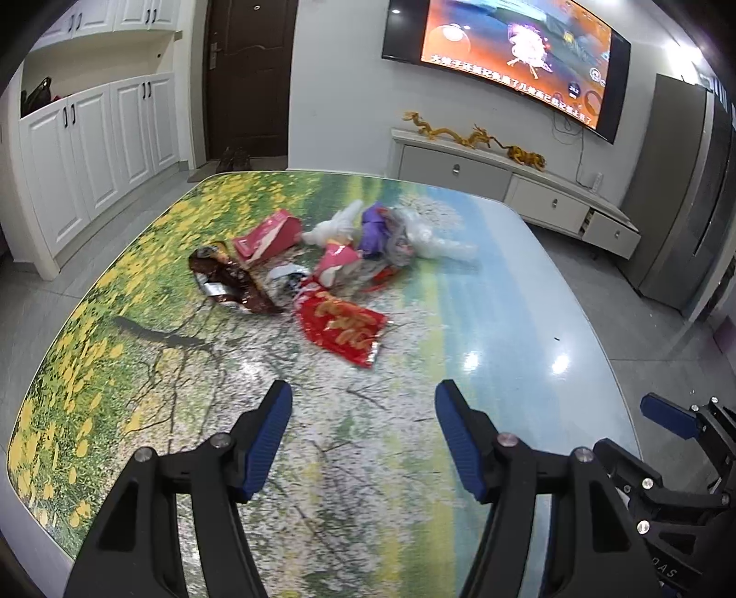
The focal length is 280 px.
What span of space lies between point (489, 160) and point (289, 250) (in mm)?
1306

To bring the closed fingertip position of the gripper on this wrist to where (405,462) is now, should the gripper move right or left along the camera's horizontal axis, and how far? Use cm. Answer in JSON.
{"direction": "right", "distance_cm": 2.4}

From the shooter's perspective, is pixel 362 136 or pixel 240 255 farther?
pixel 362 136

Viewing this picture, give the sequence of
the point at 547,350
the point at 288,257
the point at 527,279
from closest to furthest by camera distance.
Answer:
the point at 547,350 → the point at 288,257 → the point at 527,279

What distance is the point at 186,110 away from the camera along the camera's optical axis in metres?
1.482

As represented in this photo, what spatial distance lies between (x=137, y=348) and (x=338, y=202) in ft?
1.016

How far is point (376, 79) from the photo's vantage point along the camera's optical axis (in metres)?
1.133

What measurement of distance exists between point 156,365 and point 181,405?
1.78 inches

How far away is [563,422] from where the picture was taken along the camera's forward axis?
0.546 feet

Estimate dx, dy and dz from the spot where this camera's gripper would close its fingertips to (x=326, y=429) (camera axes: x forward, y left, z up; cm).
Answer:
(2.6, 2.2, -3.6)

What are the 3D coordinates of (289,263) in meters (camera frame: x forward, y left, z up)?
(0.265, 0.072, 0.044)

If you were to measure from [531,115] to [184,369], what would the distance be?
1881 mm

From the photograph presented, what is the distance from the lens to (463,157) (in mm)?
1160

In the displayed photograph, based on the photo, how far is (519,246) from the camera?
35.0 cm

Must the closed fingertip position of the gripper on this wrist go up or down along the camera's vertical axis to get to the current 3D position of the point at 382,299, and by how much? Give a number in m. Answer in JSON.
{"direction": "up", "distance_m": 0.044}

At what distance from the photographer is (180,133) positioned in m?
1.621

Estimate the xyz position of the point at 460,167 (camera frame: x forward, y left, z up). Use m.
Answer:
(1.201, -0.470, 0.693)

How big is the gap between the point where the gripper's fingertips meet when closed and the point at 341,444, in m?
0.050

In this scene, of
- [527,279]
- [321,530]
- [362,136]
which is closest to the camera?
[321,530]

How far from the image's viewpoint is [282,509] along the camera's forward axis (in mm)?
118

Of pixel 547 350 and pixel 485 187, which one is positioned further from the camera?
pixel 485 187

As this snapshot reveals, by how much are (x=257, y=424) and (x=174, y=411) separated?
0.375 feet

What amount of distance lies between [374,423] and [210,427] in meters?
0.102

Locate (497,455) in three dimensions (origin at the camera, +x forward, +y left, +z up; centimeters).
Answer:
(6.8, -3.9, -4.3)

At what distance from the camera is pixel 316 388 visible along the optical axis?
0.176 meters

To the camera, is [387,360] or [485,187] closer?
[387,360]

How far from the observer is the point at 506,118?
1193 millimetres
